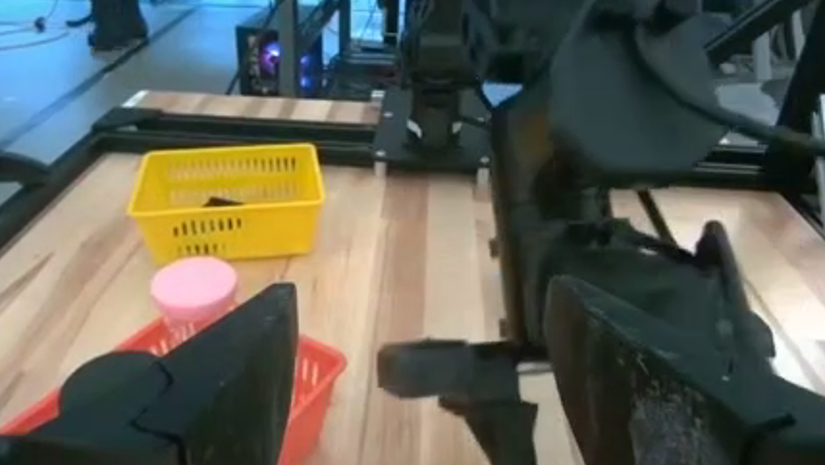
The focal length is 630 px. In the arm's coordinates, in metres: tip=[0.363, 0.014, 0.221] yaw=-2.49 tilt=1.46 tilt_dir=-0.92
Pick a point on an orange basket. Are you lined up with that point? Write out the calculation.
Orange basket: at (319, 359)
Where the gripper would land if lowered vertically: below the picture
Offset right in the picture ≈ -0.038 m
Offset up in the picture ≈ 0.185 m
Picture right, in the arm's axes = (cos(yaw), sin(yaw)) = (cos(-2.49), sin(-2.49)) = (-0.795, -0.606)
Picture up, in the arm's axes = (-sin(yaw), cos(yaw)) = (0.606, -0.795)
Move = offset right * picture right + offset up * picture up = -0.038 * (-0.795, -0.606) + 0.185 * (0.606, -0.795) = (0.142, -0.124) m
Target = tip + move = (0.363, 0.014) + (0.142, -0.124) = (0.505, -0.110) m
Distance to move = sqrt(0.142^2 + (-0.124)^2) = 0.189 m
Lined up (within 0.02 m)? 0.189 >= 0.02, so no
